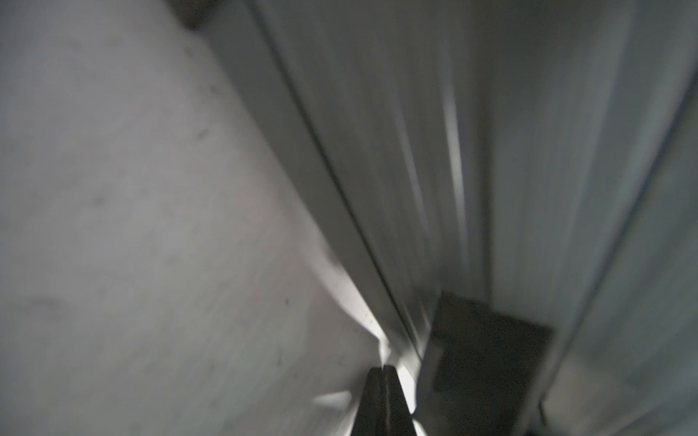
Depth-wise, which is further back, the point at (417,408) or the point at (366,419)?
In this photo, of the point at (417,408) and the point at (366,419), the more distant one is the point at (417,408).
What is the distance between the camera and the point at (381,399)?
The point at (381,399) appears at a camera distance of 7.1 cm.
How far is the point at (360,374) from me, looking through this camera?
Along the camera's viewing axis, the point at (360,374) is 9.5 cm out.
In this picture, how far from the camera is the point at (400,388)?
Looking through the camera, the point at (400,388) is about 7.5 cm away.
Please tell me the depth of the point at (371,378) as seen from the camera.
The distance between the camera and the point at (371,378) comes out to 8.0 cm.
